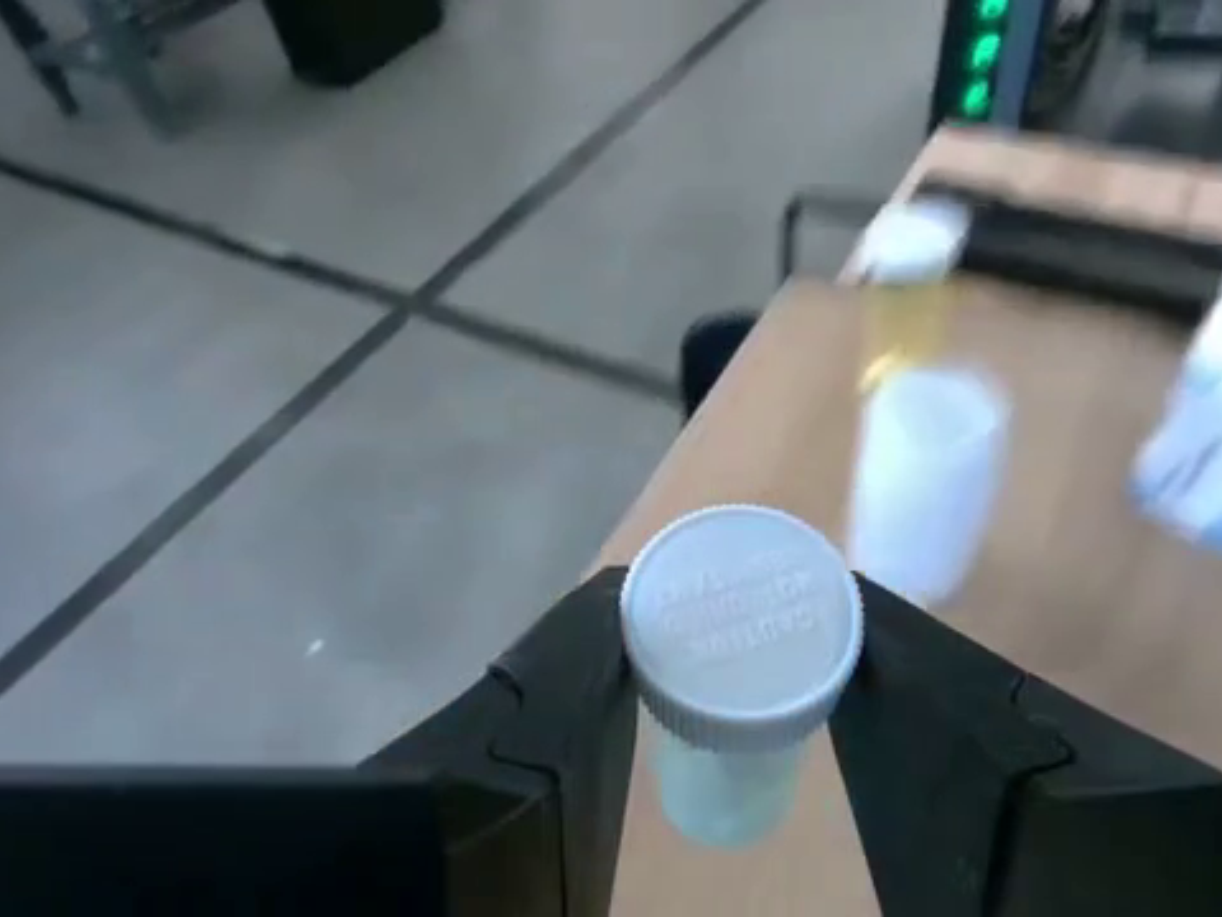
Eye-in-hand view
what move in the camera's directions, left/right, up/down and forward/back, gets the yellow bottle at pixel <912, 238> to where the white cap at pixel <744, 620> is? I need it in cm. A rough figure will do. Count left and down and forward as positive. Answer: +6, +8, -15
Quick check: is the white cap at pixel <744, 620> too wide for fingers that open to 1 centimetre? Answer yes or no. Answer: Yes.
